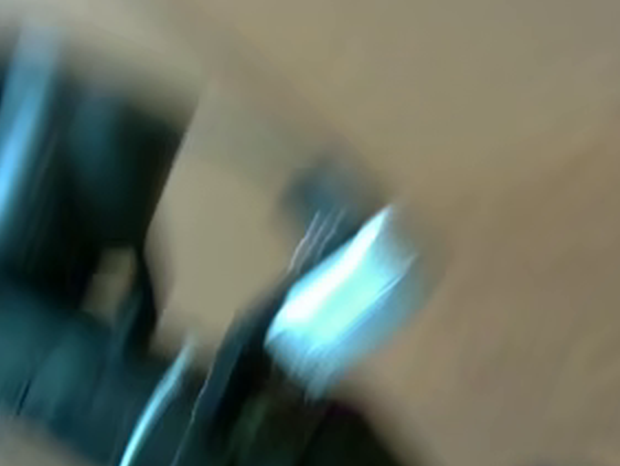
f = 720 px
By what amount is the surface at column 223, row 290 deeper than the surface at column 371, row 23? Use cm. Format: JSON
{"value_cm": 28.1}
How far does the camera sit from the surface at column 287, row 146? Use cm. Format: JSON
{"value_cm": 107.1}
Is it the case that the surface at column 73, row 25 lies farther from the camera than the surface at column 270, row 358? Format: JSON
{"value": true}
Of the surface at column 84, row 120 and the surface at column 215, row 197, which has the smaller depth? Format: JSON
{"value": "surface at column 84, row 120"}
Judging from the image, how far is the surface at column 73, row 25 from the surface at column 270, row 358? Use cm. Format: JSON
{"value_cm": 91.8}
